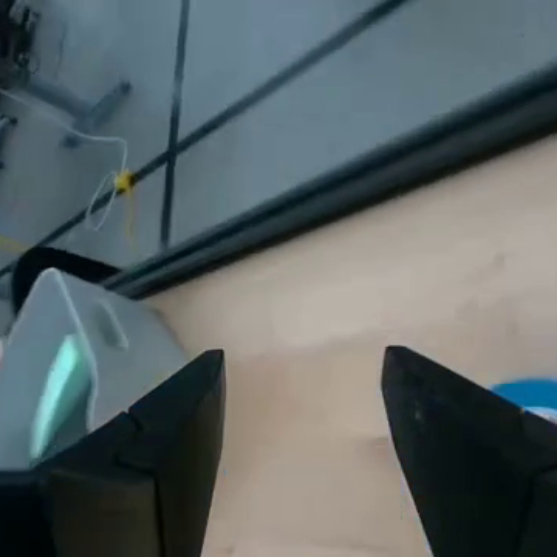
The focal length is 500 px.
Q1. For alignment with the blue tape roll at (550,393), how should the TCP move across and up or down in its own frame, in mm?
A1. 87 mm to the right, then 36 mm down

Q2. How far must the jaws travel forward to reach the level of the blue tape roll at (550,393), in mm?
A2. 45 mm

